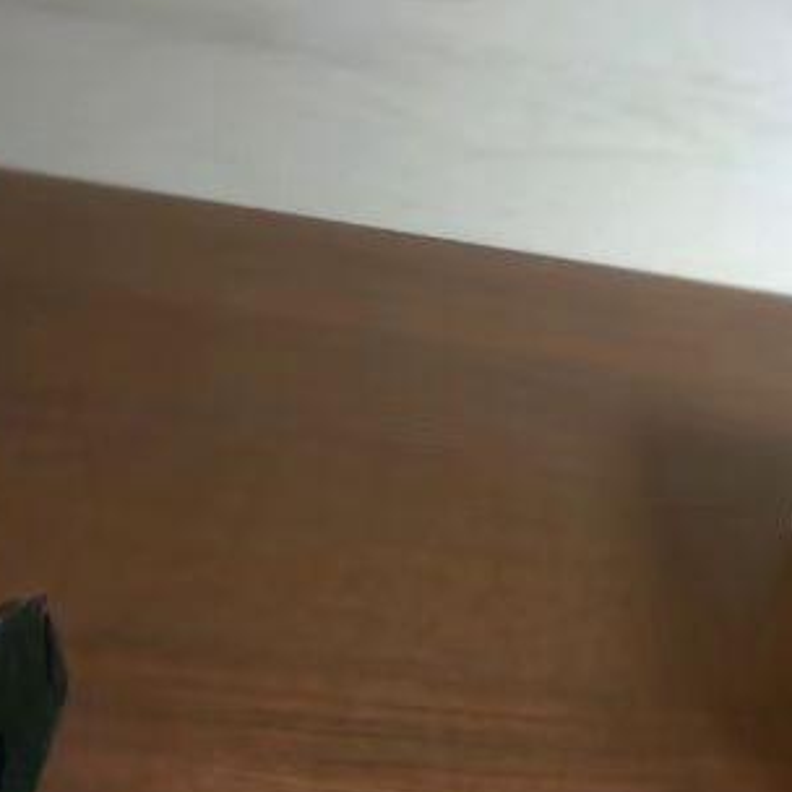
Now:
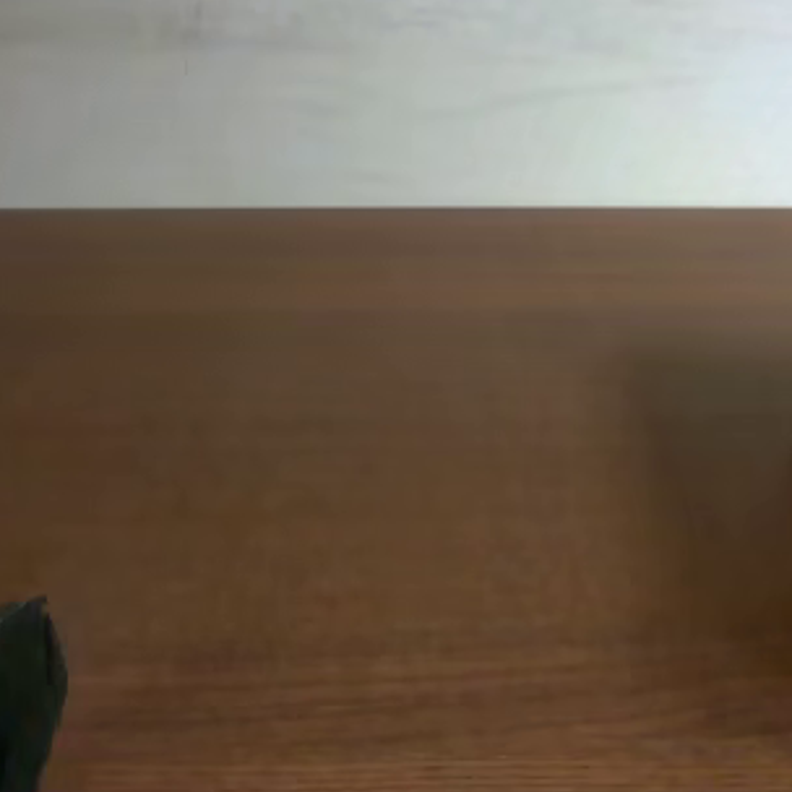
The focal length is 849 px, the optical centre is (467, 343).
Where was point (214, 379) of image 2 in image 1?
[230, 376]
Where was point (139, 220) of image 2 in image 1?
[172, 206]
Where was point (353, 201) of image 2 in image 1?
[384, 223]
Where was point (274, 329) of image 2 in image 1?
[294, 337]
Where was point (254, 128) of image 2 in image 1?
[300, 137]
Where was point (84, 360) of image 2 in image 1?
[102, 337]
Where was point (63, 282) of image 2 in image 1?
[90, 256]
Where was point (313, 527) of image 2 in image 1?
[312, 540]
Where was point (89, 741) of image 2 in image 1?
[66, 720]
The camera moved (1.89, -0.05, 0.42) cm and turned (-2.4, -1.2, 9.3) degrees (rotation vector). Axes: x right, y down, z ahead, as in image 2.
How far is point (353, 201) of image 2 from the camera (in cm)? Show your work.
Same point in image 1: (384, 223)
Lens distortion: small
Without the rotation = (384, 223) rotated by (2.4, 1.2, -9.3) degrees = (380, 201)
Parallax in x = 380 − 353 = 27 px
Pixels from centre = 380 − 467 = -87 px
Depth = (focal length × move right − pixels from centre × move ahead) / parallax = (849 × 1.89 − (-87) × 0.42) / 27 = (1604.61 − (-36.54)) / 27 = 1641.15 / 27 = 60.8 cm
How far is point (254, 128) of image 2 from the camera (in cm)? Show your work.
Same point in image 1: (300, 137)
Lens distortion: small
Without the rotation = (300, 137) rotated by (2.4, 1.2, -9.3) degrees = (283, 129)
Parallax in x = 283 − 254 = 29 px
Pixels from centre = 283 − 467 = -184 px
Depth = (focal length × move right − pixels from centre × move ahead) / parallax = (849 × 1.89 − (-184) × 0.42) / 29 = (1604.61 − (-77.28)) / 29 = 1681.89 / 29 = 58.0 cm
